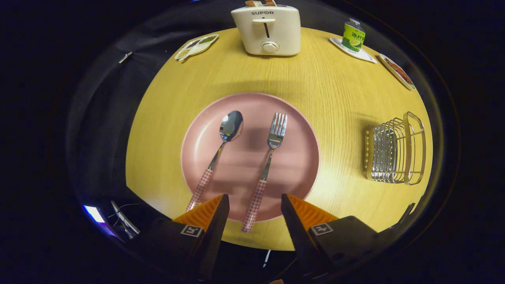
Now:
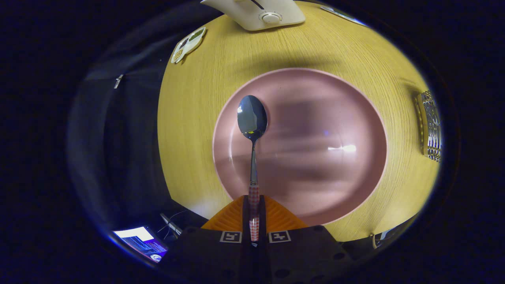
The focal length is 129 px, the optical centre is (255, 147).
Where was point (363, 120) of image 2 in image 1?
[306, 141]
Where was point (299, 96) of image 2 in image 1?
[261, 116]
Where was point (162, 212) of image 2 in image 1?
[113, 200]
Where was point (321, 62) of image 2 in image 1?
[288, 92]
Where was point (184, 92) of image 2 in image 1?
[173, 89]
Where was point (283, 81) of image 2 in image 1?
[253, 102]
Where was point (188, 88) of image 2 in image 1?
[178, 87]
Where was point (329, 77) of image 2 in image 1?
[288, 105]
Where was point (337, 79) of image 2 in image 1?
[294, 107]
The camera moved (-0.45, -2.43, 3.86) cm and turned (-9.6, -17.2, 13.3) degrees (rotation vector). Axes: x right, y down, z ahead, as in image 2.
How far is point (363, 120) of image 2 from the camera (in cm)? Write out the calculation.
Match in image 1: (306, 141)
Lens distortion: too large to triangulate
Depth ≈ 10.0 cm
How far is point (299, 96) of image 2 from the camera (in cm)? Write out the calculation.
Match in image 1: (261, 116)
Lens distortion: too large to triangulate
Depth ≈ 13.8 cm
